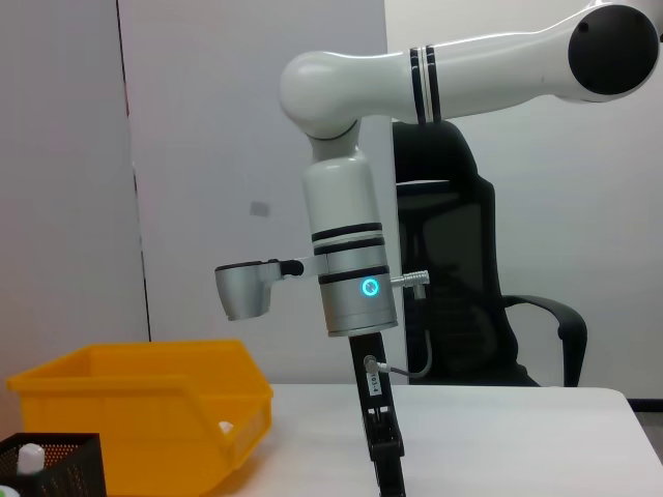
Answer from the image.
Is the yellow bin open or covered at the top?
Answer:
The yellow bin is open at the top.
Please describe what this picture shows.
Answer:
The picture shows a white and silver robotic arm with a black end attachment reaching down over a white table, with a yellow bin and a black basket on the left and a black office chair behind.
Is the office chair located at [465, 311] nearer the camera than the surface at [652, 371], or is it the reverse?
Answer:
I'd say the office chair located at [465, 311].
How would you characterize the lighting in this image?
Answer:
The scene is brightly lit, with glossy reflections visible on some surfaces.
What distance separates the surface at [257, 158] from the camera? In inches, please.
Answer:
That's 36.8 in.
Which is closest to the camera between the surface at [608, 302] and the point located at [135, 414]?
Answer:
The closer one is the point located at [135, 414].
